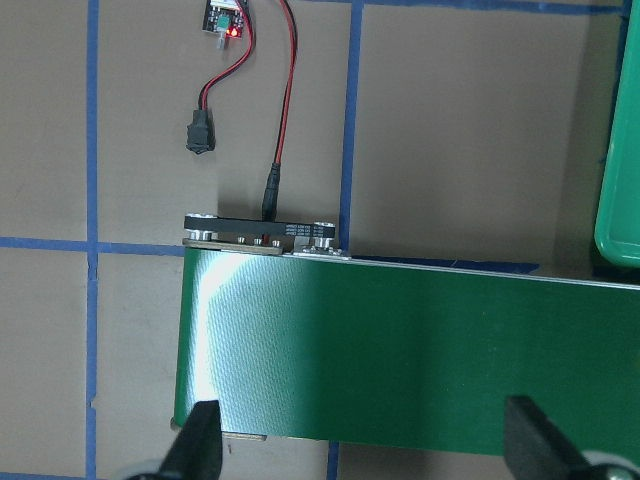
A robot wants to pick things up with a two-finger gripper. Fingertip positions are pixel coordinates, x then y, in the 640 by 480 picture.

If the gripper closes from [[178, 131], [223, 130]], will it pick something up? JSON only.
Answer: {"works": true}

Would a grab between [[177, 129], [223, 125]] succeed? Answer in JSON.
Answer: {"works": true}

